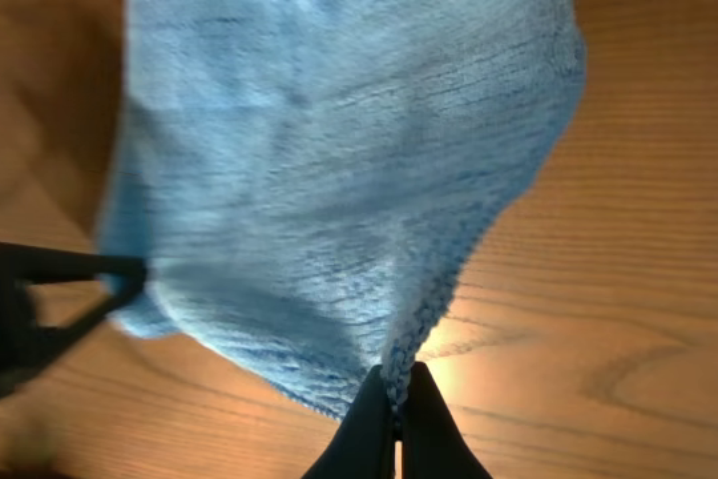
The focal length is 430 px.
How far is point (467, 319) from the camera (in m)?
0.26
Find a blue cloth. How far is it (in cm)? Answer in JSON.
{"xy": [342, 125], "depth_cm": 22.4}
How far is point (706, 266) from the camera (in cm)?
22.1
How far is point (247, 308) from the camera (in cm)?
25.3
